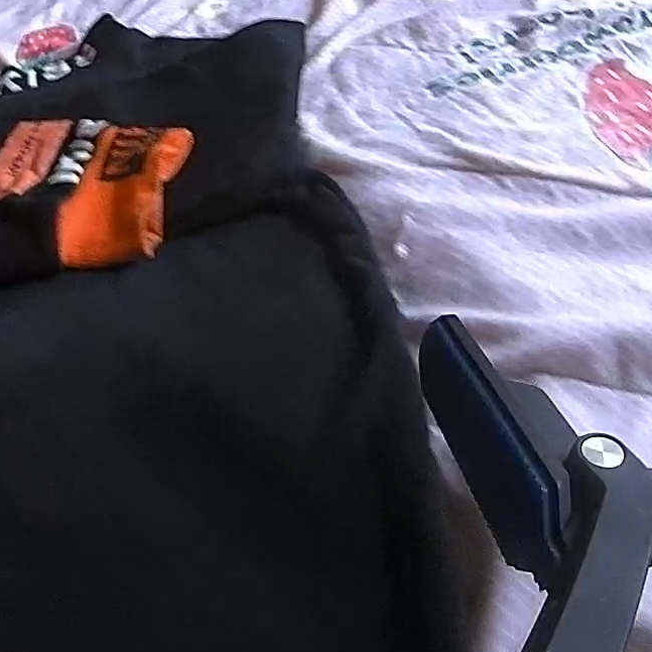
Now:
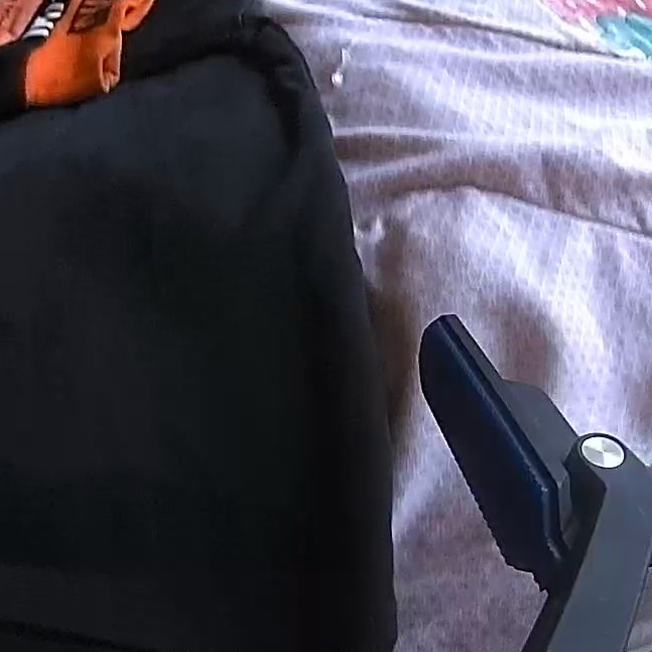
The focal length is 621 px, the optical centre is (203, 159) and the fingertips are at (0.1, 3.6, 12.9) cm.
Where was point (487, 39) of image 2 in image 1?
[548, 190]
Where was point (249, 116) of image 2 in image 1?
[311, 297]
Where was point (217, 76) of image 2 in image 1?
[269, 241]
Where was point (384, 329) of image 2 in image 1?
[463, 530]
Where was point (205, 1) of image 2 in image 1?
[249, 148]
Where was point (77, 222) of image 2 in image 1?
[133, 420]
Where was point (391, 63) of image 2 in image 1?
[457, 230]
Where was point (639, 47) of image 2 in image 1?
out of view
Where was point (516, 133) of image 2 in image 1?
[586, 306]
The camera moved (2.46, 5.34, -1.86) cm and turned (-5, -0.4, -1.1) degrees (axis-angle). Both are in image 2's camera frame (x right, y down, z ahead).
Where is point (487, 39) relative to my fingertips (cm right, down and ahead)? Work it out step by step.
Same point in image 1: (548, 190)
Lens distortion: too large to triangulate
Estimated depth ~ 27.5 cm
Right of the camera ~ 13.8 cm
Down from the camera ~ -5.8 cm
Offset = (right, down, depth) - fingertips = (13.8, -5.8, 27.5) - (0.1, 3.6, 12.9) = (13.7, -9.4, 14.6) cm
Is that point where the fingertips would close? no
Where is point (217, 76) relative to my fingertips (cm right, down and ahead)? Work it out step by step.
Same point in image 1: (269, 241)
Lens distortion: small
Without the rotation = (269, 241) rotated by (5, 0.4, 1.1) degrees = (272, 188)
Shift in y = 188 - 76 = 112 px
Pixels from centre = 188 - 159 = 29 px
Depth = (focal length * move down - pixels from centre * move ahead) / shift = (621 * 5.34 - 29 * (-1.86)) / 112 = (3316.14 - (-53.94)) / 112 = 3370.08 / 112 = 30.1 cm
Right of the camera = (x - centre x) * depth / focal length = (217 - 203) * 30.1 / 621 = 0.7 cm
Down from the camera = (y - centre y) * depth / focal length = (76 - 159) * 30.1 / 621 = -4.0 cm
Offset = (right, down, depth) - fingertips = (0.7, -4.0, 30.1) - (0.1, 3.6, 12.9) = (0.6, -7.6, 17.2) cm
Is that point where the fingertips would close? no
